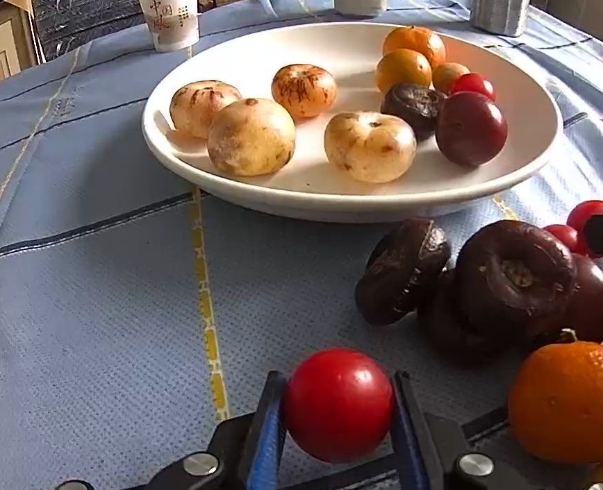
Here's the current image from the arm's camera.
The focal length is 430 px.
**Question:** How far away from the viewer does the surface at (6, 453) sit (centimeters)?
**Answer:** 13.1

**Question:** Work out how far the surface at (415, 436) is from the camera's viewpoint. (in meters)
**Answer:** 0.084

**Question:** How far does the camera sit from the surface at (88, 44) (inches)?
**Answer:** 19.5

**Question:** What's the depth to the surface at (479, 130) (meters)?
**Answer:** 0.198

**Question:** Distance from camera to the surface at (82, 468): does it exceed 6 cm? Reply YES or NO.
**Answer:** YES.

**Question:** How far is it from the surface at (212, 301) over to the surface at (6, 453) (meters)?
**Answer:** 0.116

